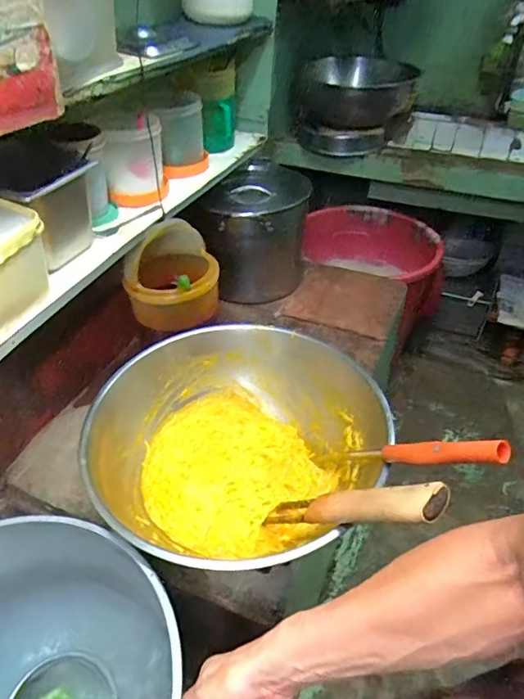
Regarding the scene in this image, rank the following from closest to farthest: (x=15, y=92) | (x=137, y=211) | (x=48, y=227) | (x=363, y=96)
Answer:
(x=15, y=92) → (x=48, y=227) → (x=137, y=211) → (x=363, y=96)

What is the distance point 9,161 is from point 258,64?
0.68 metres

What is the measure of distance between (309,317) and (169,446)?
60.1 cm

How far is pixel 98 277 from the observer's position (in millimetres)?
878

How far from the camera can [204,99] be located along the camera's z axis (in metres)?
1.01

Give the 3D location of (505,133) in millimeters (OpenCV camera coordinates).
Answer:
(851, -757, 1674)

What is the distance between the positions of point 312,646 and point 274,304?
92.8cm

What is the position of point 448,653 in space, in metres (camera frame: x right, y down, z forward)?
(0.142, 0.231, 0.364)

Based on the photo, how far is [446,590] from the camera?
36.1 centimetres

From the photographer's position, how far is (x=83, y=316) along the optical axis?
35.21 inches

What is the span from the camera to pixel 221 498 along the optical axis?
75.8 centimetres

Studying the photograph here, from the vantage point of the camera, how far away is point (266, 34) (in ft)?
3.41

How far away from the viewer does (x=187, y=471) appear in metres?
0.78

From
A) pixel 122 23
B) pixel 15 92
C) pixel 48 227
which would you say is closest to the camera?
pixel 15 92

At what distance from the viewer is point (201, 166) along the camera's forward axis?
1.11 meters

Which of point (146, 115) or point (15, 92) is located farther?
point (146, 115)

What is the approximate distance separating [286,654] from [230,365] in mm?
564

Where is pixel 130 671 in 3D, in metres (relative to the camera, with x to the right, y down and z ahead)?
(-0.191, 0.468, 0.696)

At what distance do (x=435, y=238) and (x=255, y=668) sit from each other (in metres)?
1.57

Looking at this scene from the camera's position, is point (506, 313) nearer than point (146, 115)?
No

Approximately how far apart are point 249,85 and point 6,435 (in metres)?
0.94

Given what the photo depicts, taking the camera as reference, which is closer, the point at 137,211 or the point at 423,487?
the point at 423,487

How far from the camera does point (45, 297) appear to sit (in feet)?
2.33
